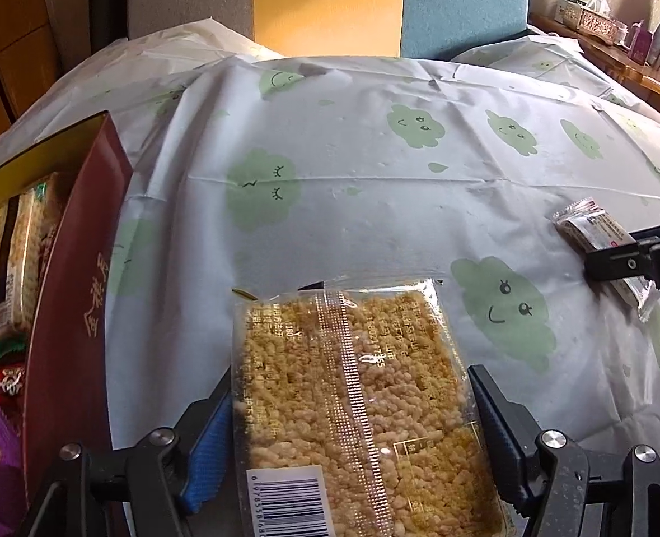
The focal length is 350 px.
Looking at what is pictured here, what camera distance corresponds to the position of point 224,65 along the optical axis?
0.289 meters

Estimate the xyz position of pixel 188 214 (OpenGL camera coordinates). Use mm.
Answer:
(-78, 30, -178)

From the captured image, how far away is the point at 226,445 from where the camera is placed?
8.7 cm

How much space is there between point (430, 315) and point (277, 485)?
0.072m

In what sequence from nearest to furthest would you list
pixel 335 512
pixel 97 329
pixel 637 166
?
1. pixel 335 512
2. pixel 97 329
3. pixel 637 166

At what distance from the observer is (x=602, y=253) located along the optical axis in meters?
0.149

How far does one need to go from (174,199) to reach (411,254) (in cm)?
14.1

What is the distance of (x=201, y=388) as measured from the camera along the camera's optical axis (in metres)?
0.123

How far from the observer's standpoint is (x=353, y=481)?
76 mm

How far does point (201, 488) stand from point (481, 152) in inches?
10.20

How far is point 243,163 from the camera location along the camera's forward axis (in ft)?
0.684

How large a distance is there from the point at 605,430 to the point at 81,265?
24.4 cm

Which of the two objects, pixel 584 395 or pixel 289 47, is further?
pixel 289 47

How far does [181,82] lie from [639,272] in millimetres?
425

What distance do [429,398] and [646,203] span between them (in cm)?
30.4

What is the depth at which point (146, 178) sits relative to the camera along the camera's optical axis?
206 millimetres

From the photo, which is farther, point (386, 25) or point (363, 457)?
point (386, 25)

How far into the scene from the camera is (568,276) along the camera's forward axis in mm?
160

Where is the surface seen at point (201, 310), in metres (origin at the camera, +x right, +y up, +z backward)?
(-0.057, -0.018, -0.144)

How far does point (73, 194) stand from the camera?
0.398ft

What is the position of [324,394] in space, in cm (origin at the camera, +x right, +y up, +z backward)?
(-0.2, -3.5, -9.3)

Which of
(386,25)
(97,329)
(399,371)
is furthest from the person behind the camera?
(386,25)

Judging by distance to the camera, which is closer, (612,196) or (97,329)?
(97,329)
